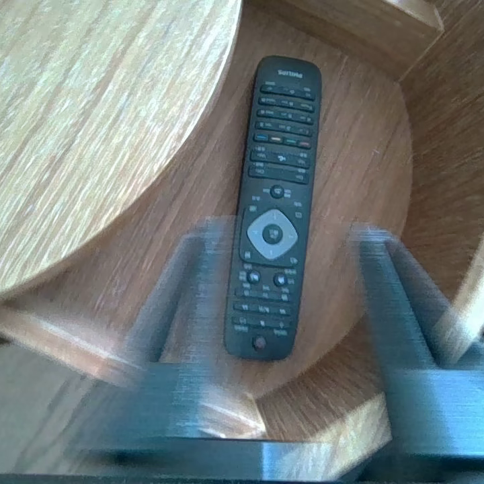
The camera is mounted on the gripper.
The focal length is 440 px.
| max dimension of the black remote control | 21.5 cm |
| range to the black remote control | 30.3 cm |
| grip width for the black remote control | 4.9 cm |
